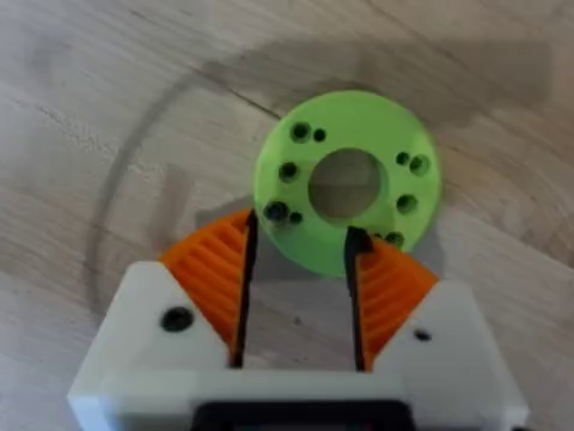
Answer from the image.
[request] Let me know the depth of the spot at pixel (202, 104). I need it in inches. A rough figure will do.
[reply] 8
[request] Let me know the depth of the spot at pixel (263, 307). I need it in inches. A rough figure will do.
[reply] 9
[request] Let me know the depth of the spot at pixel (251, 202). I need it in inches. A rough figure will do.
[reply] 9
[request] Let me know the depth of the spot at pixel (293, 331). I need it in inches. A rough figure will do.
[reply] 9
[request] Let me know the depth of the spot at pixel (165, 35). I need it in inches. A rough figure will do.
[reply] 8
